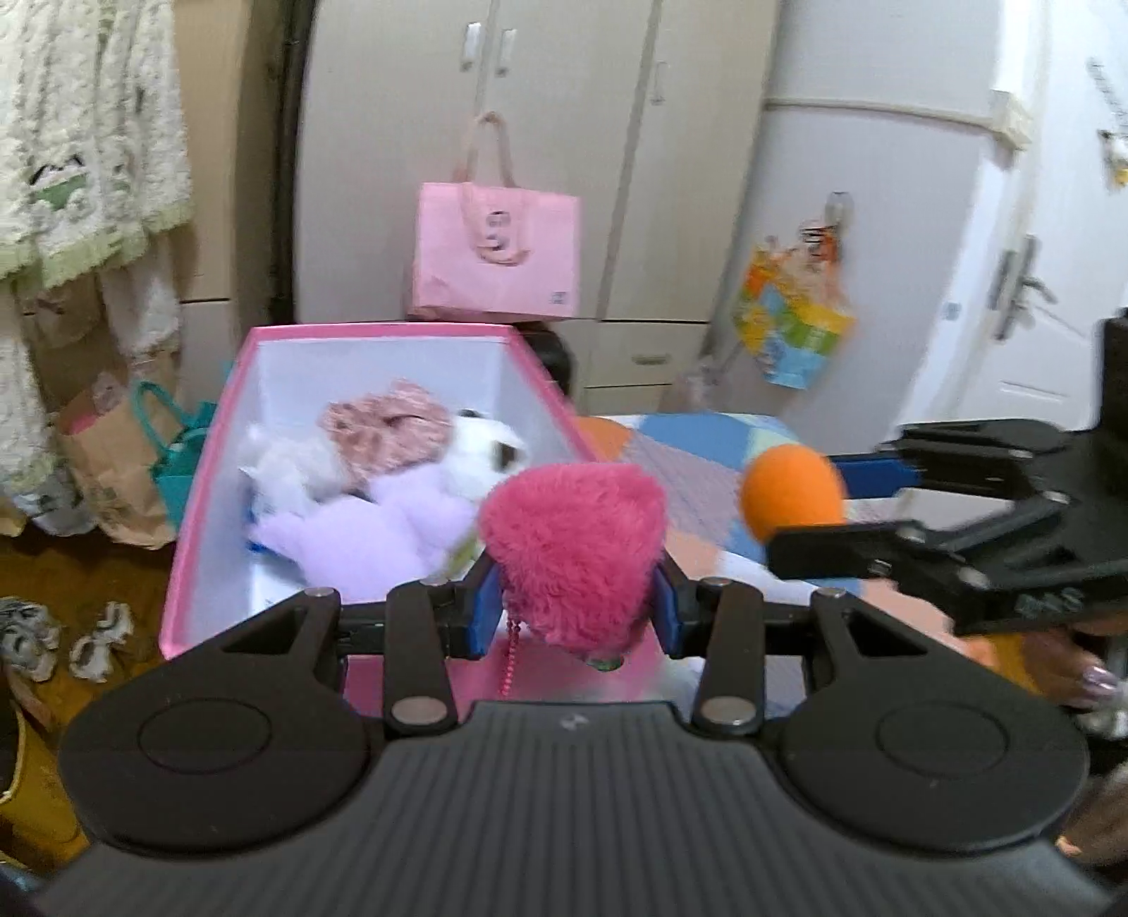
**Question:** Imagine walking toward the camera from a point far beyond both objects along its line of sight. Which would you reach second, the fluffy magenta plush seen at x=573, y=536 or the white plush seen at x=487, y=453?
A) the white plush
B) the fluffy magenta plush
**Answer:** B

**Question:** Would the fluffy magenta plush seen at x=573, y=536 lead if the fluffy magenta plush seen at x=573, y=536 and the white plush seen at x=487, y=453 got reeled in toward the camera together?
A) no
B) yes
**Answer:** B

